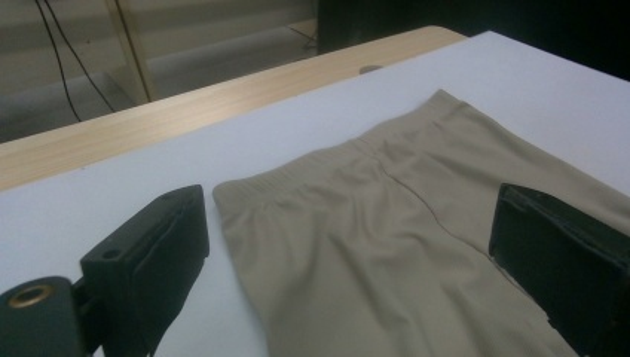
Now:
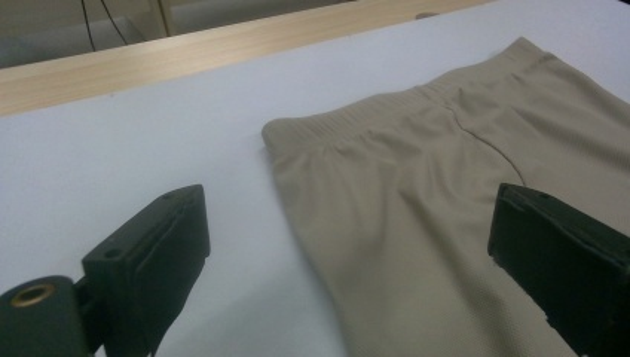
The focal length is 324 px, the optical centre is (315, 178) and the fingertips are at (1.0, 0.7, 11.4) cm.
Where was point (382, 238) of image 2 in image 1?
[311, 277]
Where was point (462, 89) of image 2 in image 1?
[387, 141]
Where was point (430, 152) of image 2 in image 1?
[356, 198]
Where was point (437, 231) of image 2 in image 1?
[357, 267]
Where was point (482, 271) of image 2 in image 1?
[391, 299]
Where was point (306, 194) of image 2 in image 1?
[249, 244]
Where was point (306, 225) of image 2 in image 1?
[248, 271]
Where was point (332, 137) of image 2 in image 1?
[272, 193]
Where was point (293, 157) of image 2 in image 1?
[238, 213]
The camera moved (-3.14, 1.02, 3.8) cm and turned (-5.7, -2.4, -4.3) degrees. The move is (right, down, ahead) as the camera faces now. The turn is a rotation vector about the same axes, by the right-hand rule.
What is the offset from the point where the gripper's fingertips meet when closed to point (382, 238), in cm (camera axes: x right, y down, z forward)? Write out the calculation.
Match in image 1: (311, 277)
Lens distortion: small
Corrected for the turn = (311, 277) rotated by (5.7, 2.4, 4.3) degrees = (318, 243)
Parallax in x = 318 - 382 = -64 px
Pixels from centre = 318 - 315 = 3 px
Depth = (focal length * move right - pixels from centre * move ahead) / parallax = (324 * (-3.14) - 3 * 3.8) / (-64) = (-1017.36 - 11.4) / (-64) = -1028.76 / (-64) = 16.1 cm
Right of the camera = (x - centre x) * depth / focal length = (382 - 315) * 16.1 / 324 = 3.3 cm
Down from the camera = (y - centre y) * depth / focal length = (238 - 178) * 16.1 / 324 = 3.0 cm
Offset = (right, down, depth) - fingertips = (3.3, 3.0, 16.1) - (1.0, 0.7, 11.4) = (2.3, 2.3, 4.7) cm
Would closing now pinch that exact spot? no
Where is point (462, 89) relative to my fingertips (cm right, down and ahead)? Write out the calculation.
Match in image 1: (387, 141)
Lens distortion: small
Corrected for the turn = (387, 141) rotated by (5.7, 2.4, 4.3) degrees = (407, 114)
Parallax in x = 407 - 462 = -55 px
Pixels from centre = 407 - 315 = 92 px
Depth = (focal length * move right - pixels from centre * move ahead) / parallax = (324 * (-3.14) - 92 * 3.8) / (-55) = (-1017.36 - 349.6) / (-55) = -1366.96 / (-55) = 24.9 cm
Right of the camera = (x - centre x) * depth / focal length = (462 - 315) * 24.9 / 324 = 11.3 cm
Down from the camera = (y - centre y) * depth / focal length = (89 - 178) * 24.9 / 324 = -6.8 cm
Offset = (right, down, depth) - fingertips = (11.3, -6.8, 24.9) - (1.0, 0.7, 11.4) = (10.3, -7.5, 13.5) cm
Would closing now pinch that exact spot? no
